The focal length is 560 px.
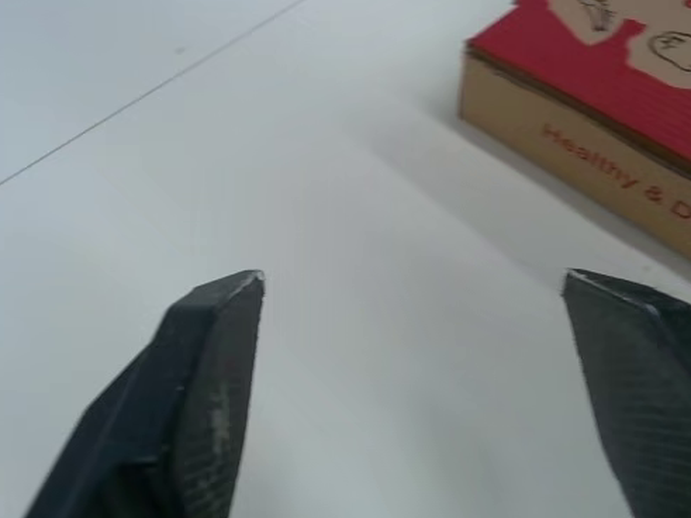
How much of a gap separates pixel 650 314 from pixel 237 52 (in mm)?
224

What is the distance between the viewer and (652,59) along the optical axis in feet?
0.660

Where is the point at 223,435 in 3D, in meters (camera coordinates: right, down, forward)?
(-0.016, 0.023, 0.074)

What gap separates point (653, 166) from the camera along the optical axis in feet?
0.613

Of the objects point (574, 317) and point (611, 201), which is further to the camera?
point (611, 201)

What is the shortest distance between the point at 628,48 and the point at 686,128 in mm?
44

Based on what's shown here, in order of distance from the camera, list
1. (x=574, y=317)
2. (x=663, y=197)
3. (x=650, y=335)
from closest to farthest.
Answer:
1. (x=650, y=335)
2. (x=574, y=317)
3. (x=663, y=197)

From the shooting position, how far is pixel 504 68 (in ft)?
0.693

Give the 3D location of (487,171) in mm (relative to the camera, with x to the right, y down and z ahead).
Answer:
(60, -37, 235)

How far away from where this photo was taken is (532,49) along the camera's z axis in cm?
21.0

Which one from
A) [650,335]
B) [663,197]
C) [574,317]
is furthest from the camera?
[663,197]

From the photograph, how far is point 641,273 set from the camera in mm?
205

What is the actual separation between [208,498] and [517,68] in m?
0.190

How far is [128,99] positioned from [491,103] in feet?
0.515

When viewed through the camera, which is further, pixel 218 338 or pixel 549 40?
pixel 549 40

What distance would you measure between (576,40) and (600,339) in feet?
0.543

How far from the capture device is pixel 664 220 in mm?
199

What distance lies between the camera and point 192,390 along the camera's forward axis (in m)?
0.065

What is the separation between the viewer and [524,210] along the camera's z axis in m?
0.225

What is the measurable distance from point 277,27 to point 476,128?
104 mm

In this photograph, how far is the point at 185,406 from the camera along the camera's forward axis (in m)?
0.063

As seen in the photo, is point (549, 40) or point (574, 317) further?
point (549, 40)

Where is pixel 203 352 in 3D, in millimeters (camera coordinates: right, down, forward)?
(-17, 11, 69)
